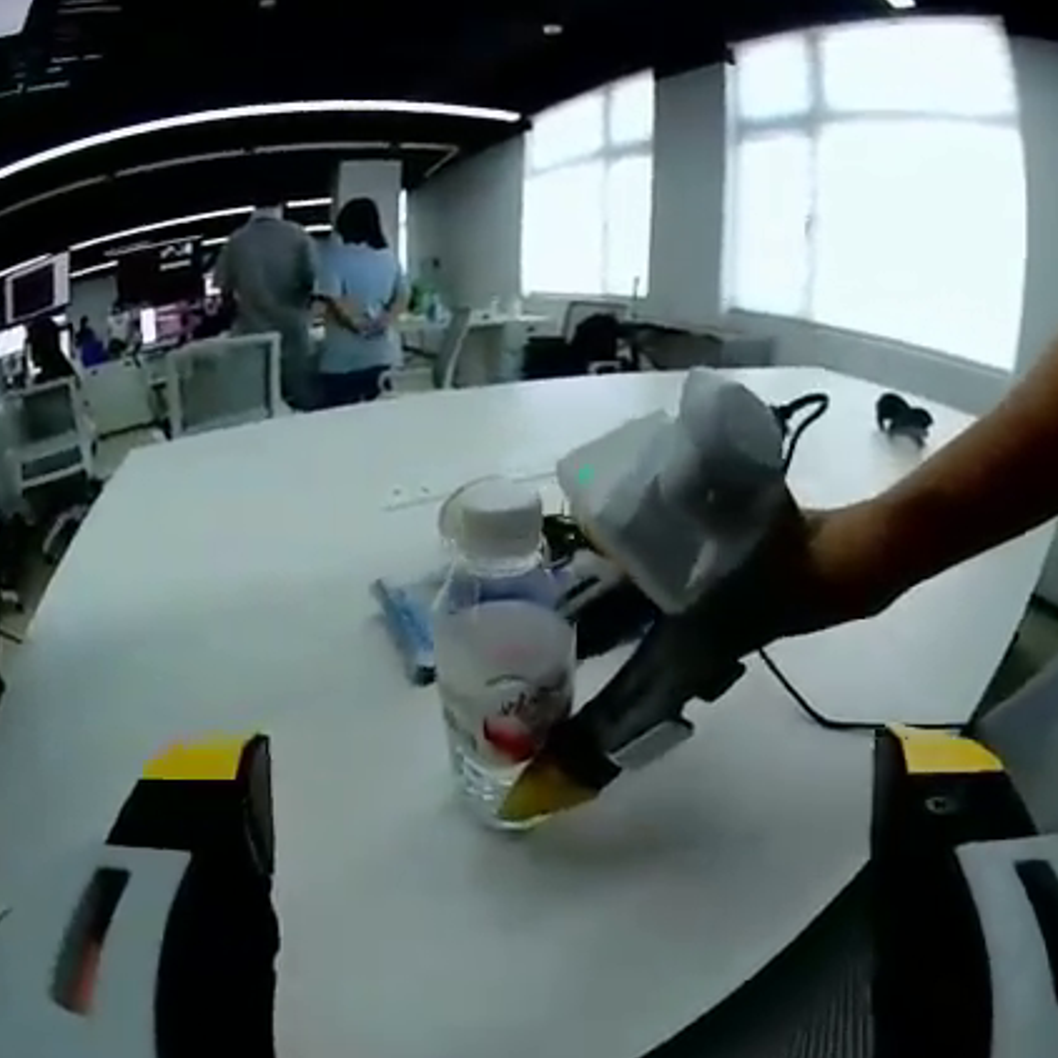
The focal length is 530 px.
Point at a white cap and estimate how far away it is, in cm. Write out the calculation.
Pixel: (500, 510)
Opposite edges: (457, 518), (540, 518)
Apparent size = 540 - 457 = 83 px
True size: about 2.9 cm
Distance from the camera = focal length * true size / apparent size = 530 * 2.9 / 83 = 18.5 cm
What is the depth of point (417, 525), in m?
0.572
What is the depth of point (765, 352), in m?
2.646
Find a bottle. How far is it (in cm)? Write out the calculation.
Pixel: (507, 650)
Opposite edges: (437, 653), (572, 653)
Apparent size = 572 - 437 = 135 px
True size: about 5.3 cm
Distance from the camera = focal length * true size / apparent size = 530 * 5.3 / 135 = 20.8 cm
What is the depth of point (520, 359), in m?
3.147
